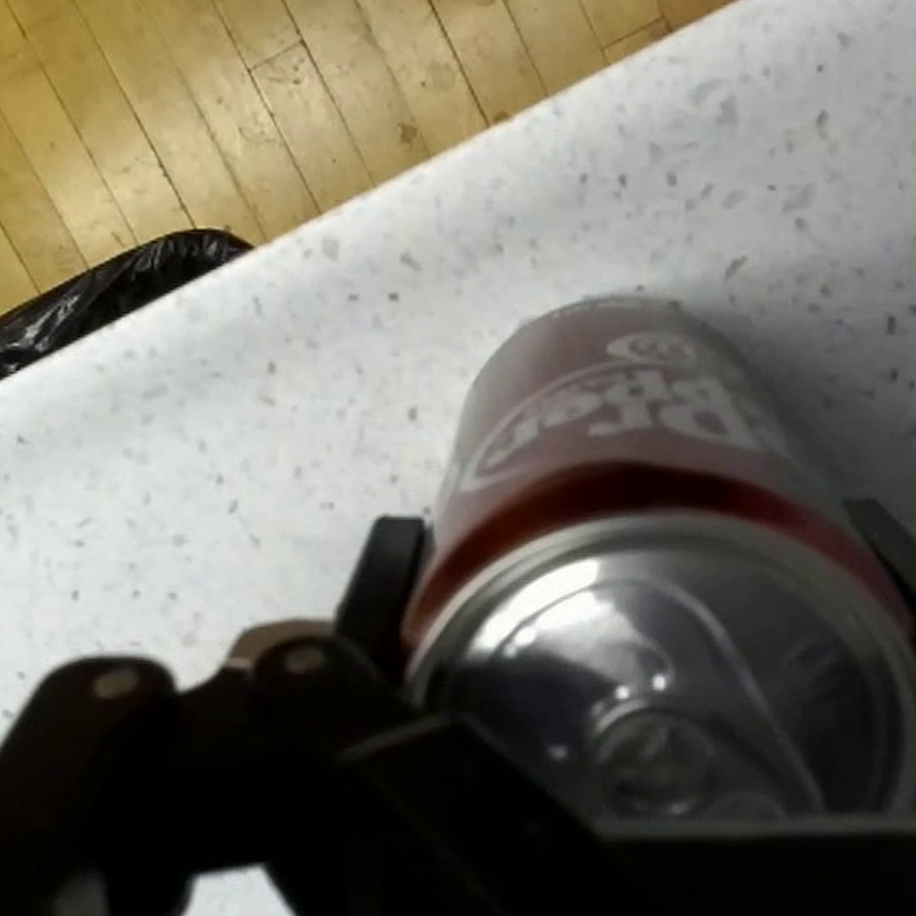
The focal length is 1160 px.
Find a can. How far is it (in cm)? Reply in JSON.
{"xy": [661, 617], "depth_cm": 11.8}
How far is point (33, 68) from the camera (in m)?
1.078
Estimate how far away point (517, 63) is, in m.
1.010
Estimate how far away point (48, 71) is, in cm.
107.5
